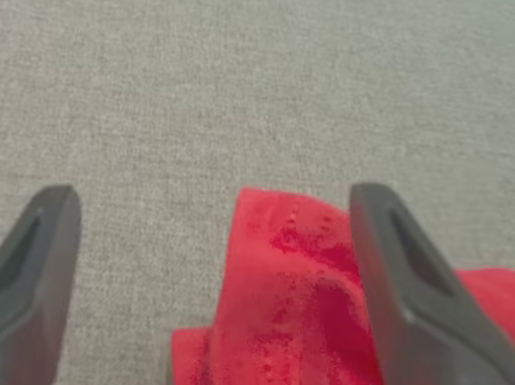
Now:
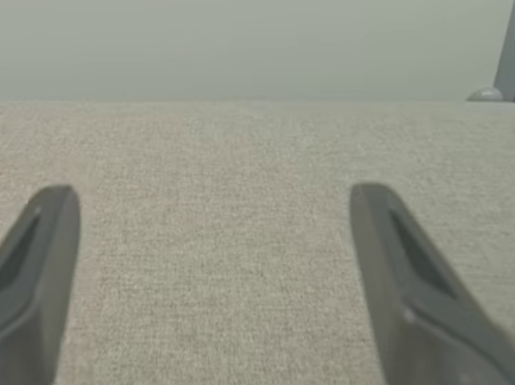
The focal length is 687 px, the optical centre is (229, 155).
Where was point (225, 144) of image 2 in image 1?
out of view
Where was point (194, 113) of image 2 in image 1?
out of view
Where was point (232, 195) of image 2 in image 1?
[236, 34]
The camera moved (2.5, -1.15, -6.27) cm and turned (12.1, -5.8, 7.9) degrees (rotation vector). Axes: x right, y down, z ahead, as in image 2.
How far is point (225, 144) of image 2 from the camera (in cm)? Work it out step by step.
Same point in image 1: out of view, so can't triangulate
Depth ≈ 37.5 cm
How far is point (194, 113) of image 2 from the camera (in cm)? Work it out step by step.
Same point in image 1: out of view, so can't triangulate
Depth ≈ 41.8 cm
